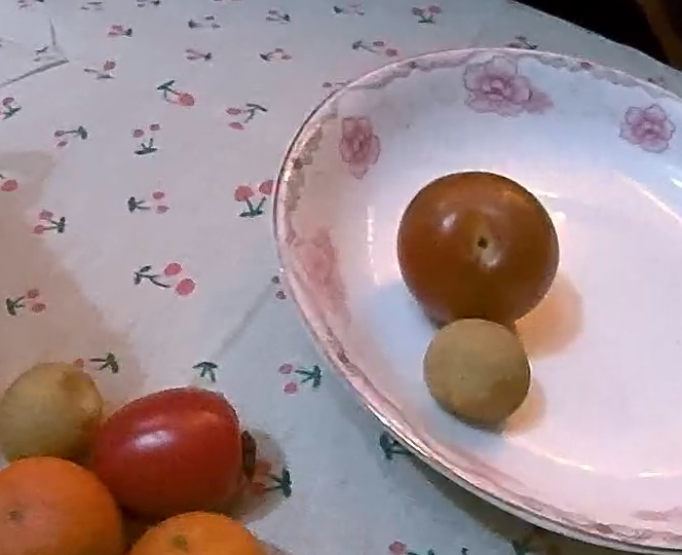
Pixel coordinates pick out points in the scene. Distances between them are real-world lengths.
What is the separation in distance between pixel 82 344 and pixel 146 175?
0.072 m

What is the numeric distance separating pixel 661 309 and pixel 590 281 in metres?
0.025

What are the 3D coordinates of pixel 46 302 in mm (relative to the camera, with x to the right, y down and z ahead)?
(-86, 6, 213)

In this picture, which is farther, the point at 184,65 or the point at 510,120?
the point at 184,65

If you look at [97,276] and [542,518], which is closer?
[542,518]

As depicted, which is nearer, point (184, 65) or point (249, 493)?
point (249, 493)

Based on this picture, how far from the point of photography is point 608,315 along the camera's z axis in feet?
0.719

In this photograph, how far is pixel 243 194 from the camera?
24.7 cm

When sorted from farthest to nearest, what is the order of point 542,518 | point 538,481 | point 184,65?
1. point 184,65
2. point 538,481
3. point 542,518

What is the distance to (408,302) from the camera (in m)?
0.212

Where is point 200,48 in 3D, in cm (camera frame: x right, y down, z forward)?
(-5.5, -9.7, 30.4)

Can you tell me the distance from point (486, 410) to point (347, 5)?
8.94 inches

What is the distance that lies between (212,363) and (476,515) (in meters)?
0.081

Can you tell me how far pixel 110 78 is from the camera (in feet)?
0.945

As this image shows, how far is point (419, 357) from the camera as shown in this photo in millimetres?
199

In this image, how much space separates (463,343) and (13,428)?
10.8cm

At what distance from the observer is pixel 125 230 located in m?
0.235

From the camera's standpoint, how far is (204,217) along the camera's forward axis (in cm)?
24.0

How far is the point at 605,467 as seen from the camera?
7.21 inches

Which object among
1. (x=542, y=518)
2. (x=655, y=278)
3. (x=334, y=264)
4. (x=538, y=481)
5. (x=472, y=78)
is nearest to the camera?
(x=542, y=518)

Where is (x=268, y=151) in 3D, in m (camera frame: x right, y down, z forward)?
(-0.024, -0.044, 0.262)

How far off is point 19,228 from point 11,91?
81 mm

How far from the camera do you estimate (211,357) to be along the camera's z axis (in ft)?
0.672
